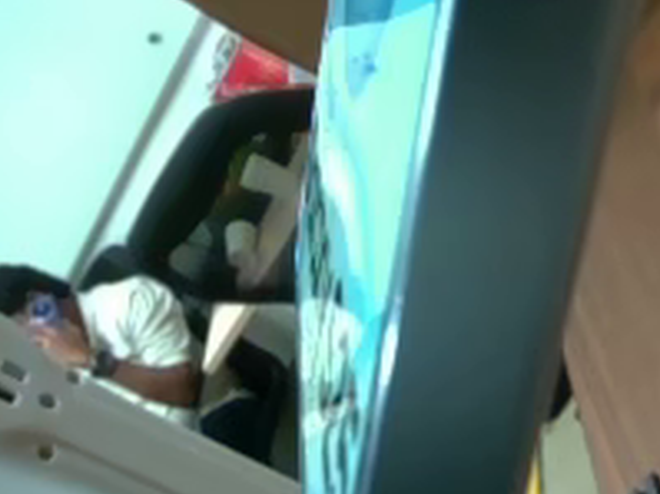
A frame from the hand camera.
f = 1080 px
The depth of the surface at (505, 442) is 0.052 metres.
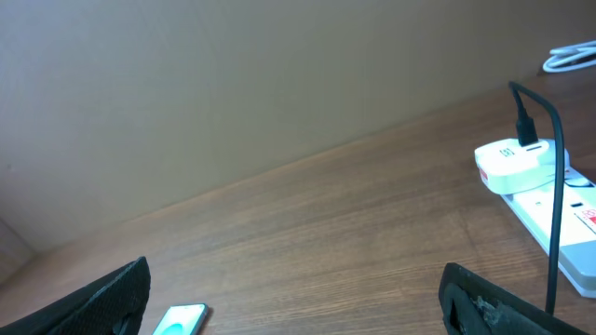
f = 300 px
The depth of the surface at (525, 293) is 0.236 metres.
